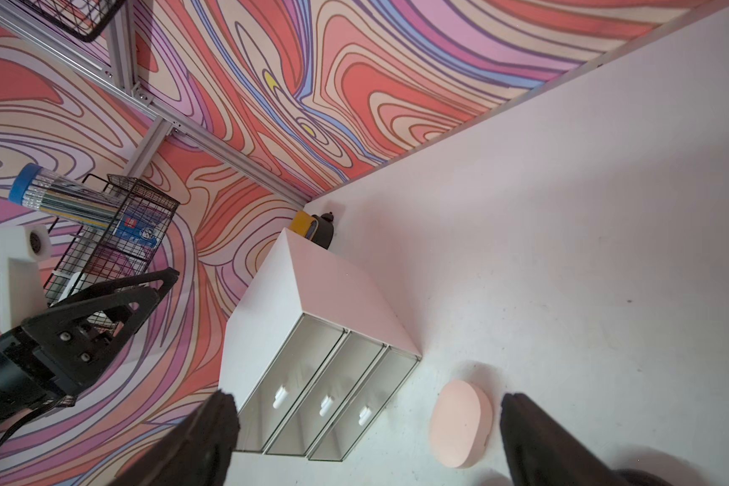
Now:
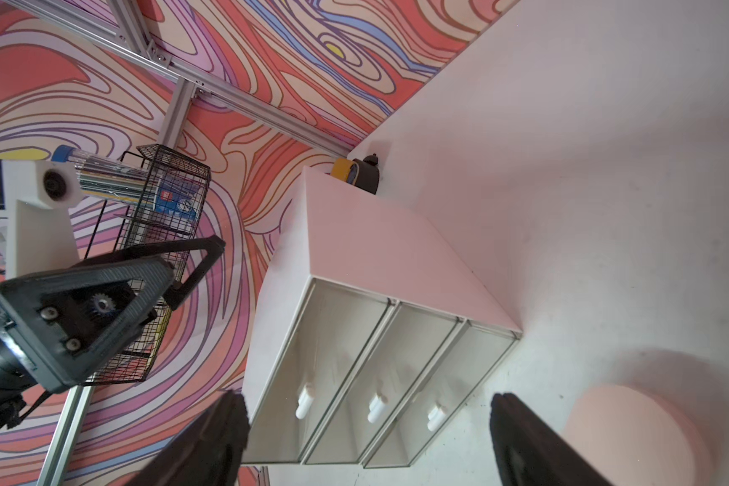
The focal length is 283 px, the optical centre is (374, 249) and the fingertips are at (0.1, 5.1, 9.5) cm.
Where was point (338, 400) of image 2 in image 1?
[300, 399]
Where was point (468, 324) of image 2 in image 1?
[389, 348]
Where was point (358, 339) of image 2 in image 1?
[319, 356]
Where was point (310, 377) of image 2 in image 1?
[284, 380]
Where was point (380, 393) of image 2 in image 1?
[329, 395]
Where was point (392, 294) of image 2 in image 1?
[347, 325]
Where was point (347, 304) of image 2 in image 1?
[313, 331]
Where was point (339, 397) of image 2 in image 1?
[301, 397]
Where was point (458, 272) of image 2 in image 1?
[386, 315]
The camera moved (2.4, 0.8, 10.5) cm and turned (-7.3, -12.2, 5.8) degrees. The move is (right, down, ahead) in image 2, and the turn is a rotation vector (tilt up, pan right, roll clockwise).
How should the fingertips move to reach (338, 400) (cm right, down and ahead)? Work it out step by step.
In image 1: (300, 399)
Lens distortion: small, but non-square pixels can throw off triangulation
Estimated depth ≈ 17.9 cm
Right of the camera ≈ -2.2 cm
Down from the camera ≈ 8.9 cm
Offset = (right, down, depth) − fingertips = (-2.2, 8.9, 17.9) − (0.1, 5.1, 9.5) = (-2.3, 3.8, 8.4) cm
If I closed now, would that point be between the fingertips? no
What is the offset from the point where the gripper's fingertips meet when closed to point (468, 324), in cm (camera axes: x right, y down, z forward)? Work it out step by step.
In image 1: (389, 348)
Lens distortion: small, but non-square pixels can throw off triangulation
Estimated depth ≈ 16.8 cm
Right of the camera ≈ 5.6 cm
Down from the camera ≈ 4.1 cm
Offset = (right, down, depth) − fingertips = (5.6, 4.1, 16.8) − (0.1, 5.1, 9.5) = (5.5, -1.0, 7.3) cm
If I closed now, would that point be between the fingertips? no
